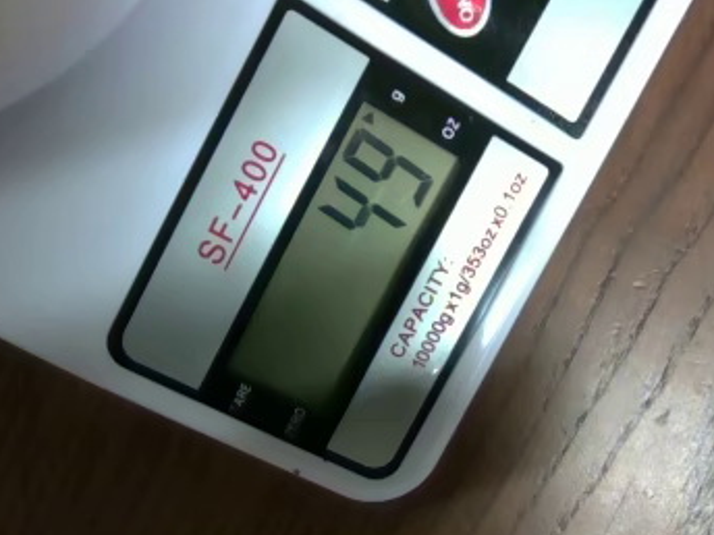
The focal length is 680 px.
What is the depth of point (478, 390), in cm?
14.6
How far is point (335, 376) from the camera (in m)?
0.12
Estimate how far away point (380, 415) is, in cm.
12.8
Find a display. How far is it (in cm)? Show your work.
Pixel: (370, 210)
Edges: (280, 392), (413, 132)
Size in pixels = sqrt((413 - 280)^2 + (392 - 132)^2) = 292 px
True size ≈ 5.3 cm
Distance from the camera = focal length * true size / size in pixels = 680 * 5.3 / 292 = 12.3 cm
